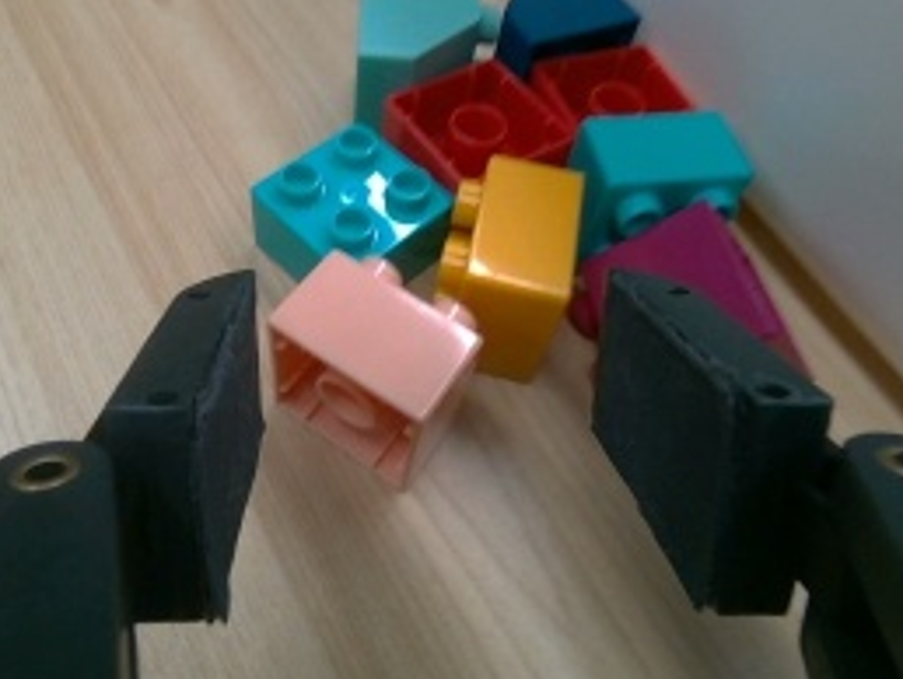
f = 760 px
Operator: Using screen coordinates where y increases downward, is the dy needed to move a cursor from the pink brick near <376, 365> to the dark blue brick near <568, 12> positive or negative?
Robot: Negative
Operator: So that the arms' paths don't cross, which object should the right-hand arm in the image handle, the magenta brick near <684, 260> or the pink brick near <376, 365>?
Robot: The magenta brick
Operator: Sweeping your gaze up the frame from its lower edge, which would you notice first, the red brick near <481, 120> or the yellow brick near <516, 260>?
Robot: The yellow brick
Operator: Tearing strips off a print of this image starting at its top, which of the red brick near <481, 120> or the yellow brick near <516, 260> is torn away first?
Robot: The red brick
Operator: After mirroring the image left-to-right, which would appear higher, the pink brick near <376, 365> or the teal studded brick near <355, 204>?
Robot: The teal studded brick
